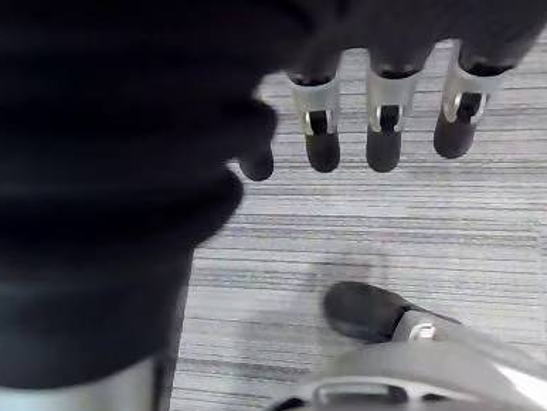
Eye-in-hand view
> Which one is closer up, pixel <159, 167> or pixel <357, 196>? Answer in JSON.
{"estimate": "pixel <159, 167>"}
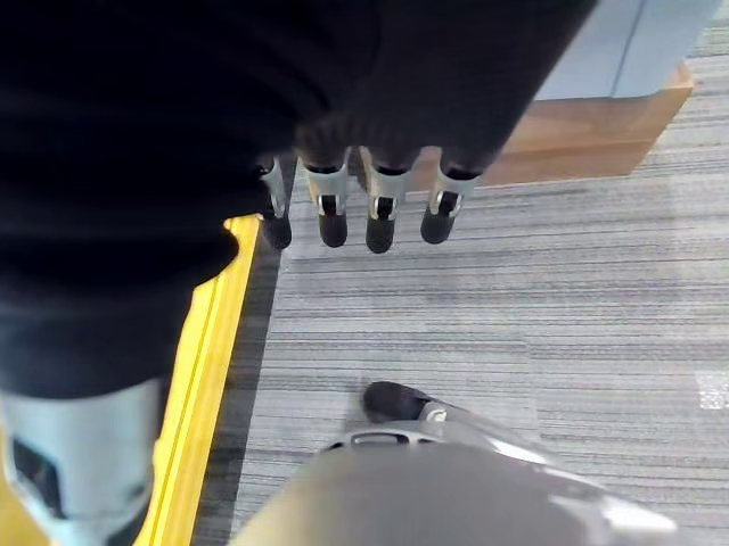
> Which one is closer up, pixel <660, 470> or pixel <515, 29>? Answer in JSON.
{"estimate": "pixel <515, 29>"}
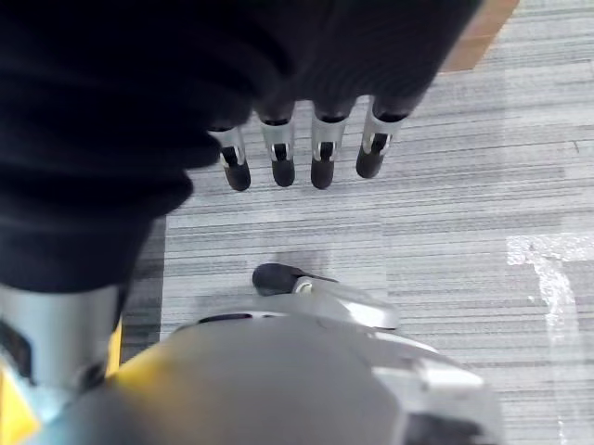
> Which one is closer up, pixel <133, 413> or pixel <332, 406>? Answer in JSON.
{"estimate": "pixel <133, 413>"}
